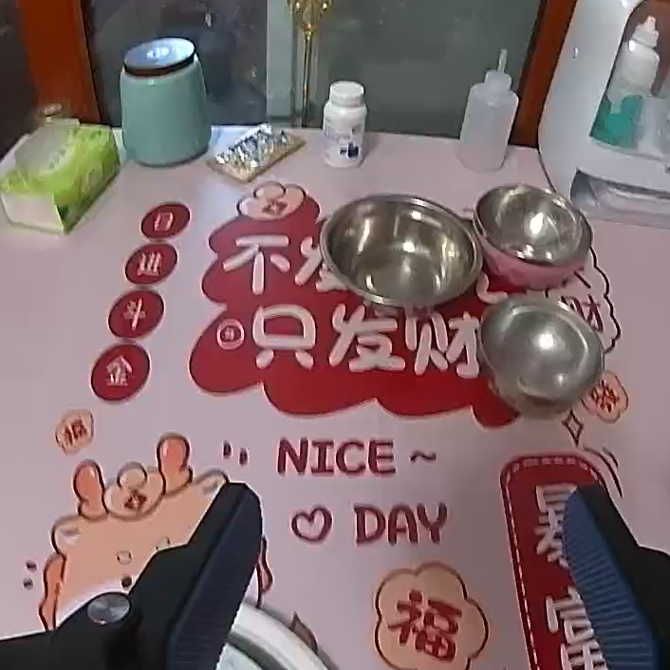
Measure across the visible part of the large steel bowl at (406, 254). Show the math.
Real size ~ 14.9 cm
Edges: (323, 252), (479, 252)
Apparent size = 479 - 323 = 156 px
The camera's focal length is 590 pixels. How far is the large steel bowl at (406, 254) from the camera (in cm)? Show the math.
Distance = focal length * real size / apparent size = 590 * 14.9 / 156 = 56.4 cm
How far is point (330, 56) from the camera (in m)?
0.701
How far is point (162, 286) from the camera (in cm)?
53.9
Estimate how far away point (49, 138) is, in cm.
54.5
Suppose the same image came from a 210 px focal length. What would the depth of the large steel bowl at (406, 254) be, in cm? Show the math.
Distance = focal length * real size / apparent size = 210 * 14.9 / 156 = 20.1 cm
